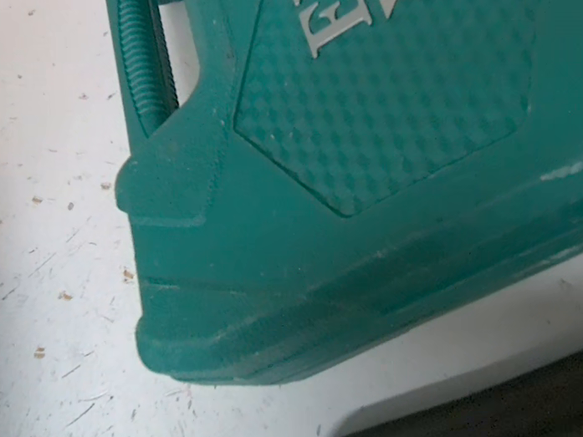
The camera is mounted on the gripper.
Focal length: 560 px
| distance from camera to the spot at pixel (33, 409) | 9.4 inches. |
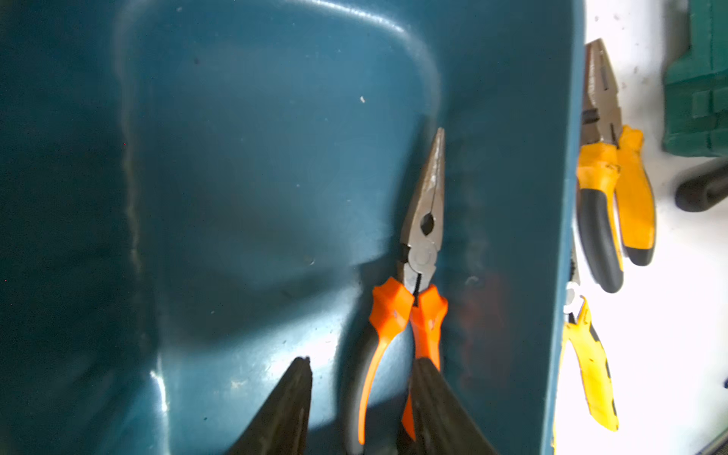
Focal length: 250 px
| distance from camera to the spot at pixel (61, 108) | 3.0 inches. |
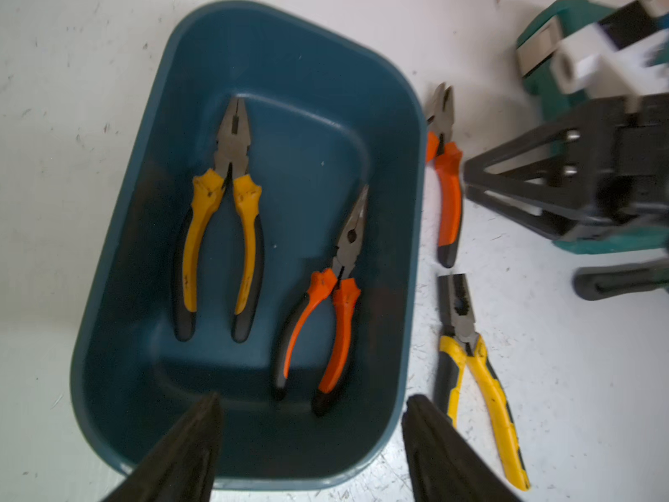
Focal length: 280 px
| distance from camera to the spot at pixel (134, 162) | 5.1 inches. |
